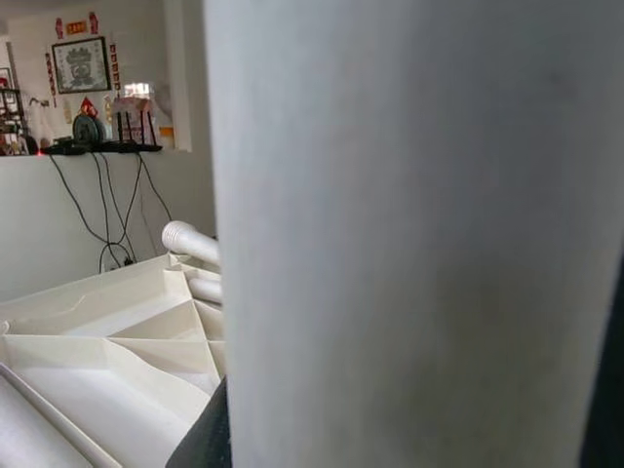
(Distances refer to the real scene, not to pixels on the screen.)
> How far would I have to move to get from the spot at pixel [276, 279] to the spot at pixel [285, 222] in a straight line?
0.3 inches
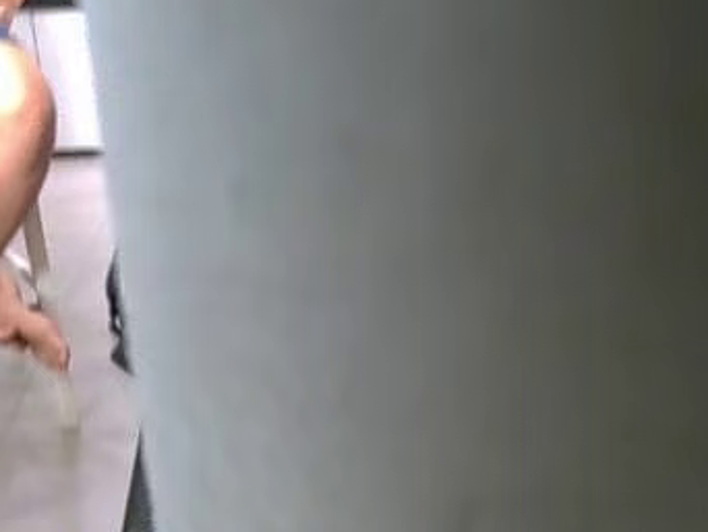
> How far would I have to move to get from the spot at pixel [232, 309] to the spot at pixel [392, 36] in a straight line?
a. 1.2 inches b. 3.1 inches c. 0.8 inches d. 1.9 inches
c. 0.8 inches
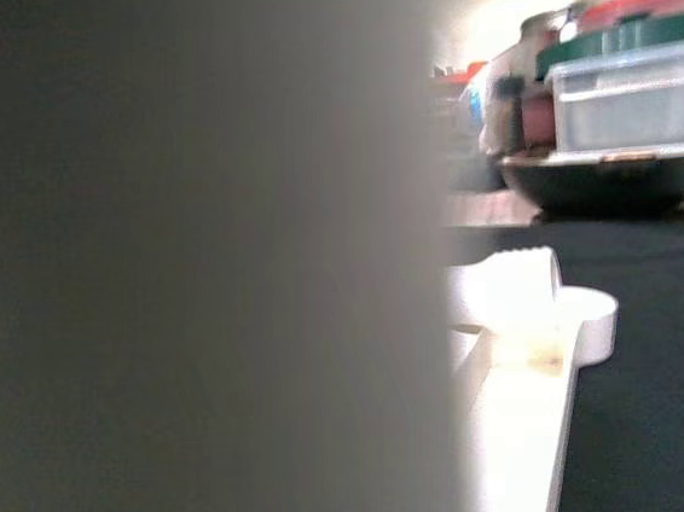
> How far would I have to move to get from the spot at pixel [319, 217] to the spot at pixel [117, 193] in a straight line?
0.6 inches
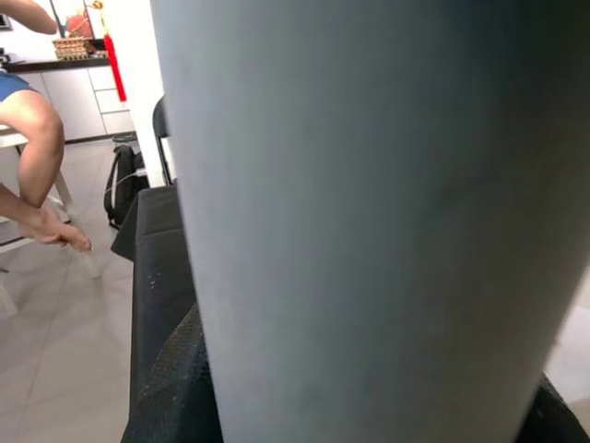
> How far would I have to move to get from the spot at pixel [201, 375] to the spot at pixel [239, 56] in a straight line?
a. 3.6 inches b. 2.1 inches
b. 2.1 inches
